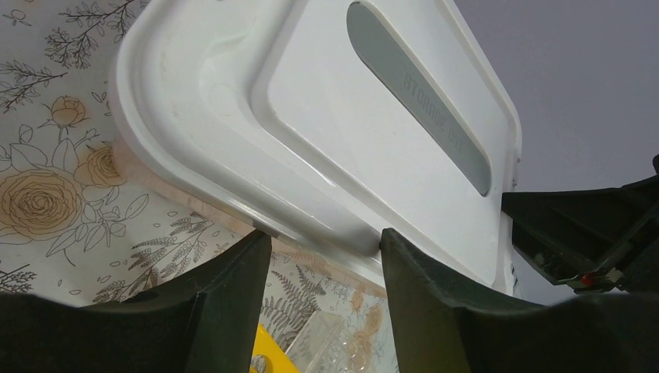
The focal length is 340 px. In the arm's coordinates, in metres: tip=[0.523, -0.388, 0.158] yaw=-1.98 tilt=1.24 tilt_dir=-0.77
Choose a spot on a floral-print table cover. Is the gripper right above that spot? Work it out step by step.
Floral-print table cover: at (99, 240)
Spot straight below the gripper: (326, 232)
Gap right in the picture ≈ -0.059 m
Gap up in the picture ≈ 0.000 m
Picture right, in the arm's axes = (cos(yaw), sin(yaw)) = (cos(-1.98), sin(-1.98)) = (-0.398, -0.917)
Picture up, in the arm's axes = (-sin(yaw), cos(yaw)) = (0.917, -0.398)
Move = gap right * picture right + gap up * picture up = -0.059 * (-0.398, -0.917) + 0.000 * (0.917, -0.398) = (0.023, 0.054) m
New position = tip + move = (0.523, -0.388) + (0.023, 0.054) = (0.546, -0.334) m
Distance to move = sqrt(0.023^2 + 0.054^2) = 0.059 m
Lined up (within 0.02 m)? 0.059 >= 0.02, so no
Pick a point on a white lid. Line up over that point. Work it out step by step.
White lid: at (262, 118)
Spot straight below the gripper: (326, 232)
Gap right in the picture ≈ -0.043 m
Gap up in the picture ≈ 0.037 m
Picture right, in the arm's axes = (cos(yaw), sin(yaw)) = (cos(-1.98), sin(-1.98)) = (-0.398, -0.917)
Picture up, in the arm's axes = (-sin(yaw), cos(yaw)) = (0.917, -0.398)
Move = gap right * picture right + gap up * picture up = -0.043 * (-0.398, -0.917) + 0.037 * (0.917, -0.398) = (0.051, 0.025) m
New position = tip + move = (0.523, -0.388) + (0.051, 0.025) = (0.574, -0.363) m
Distance to move = sqrt(0.051^2 + 0.025^2) = 0.057 m
Lined up already (within 0.02 m)? 0.057 >= 0.02, so no
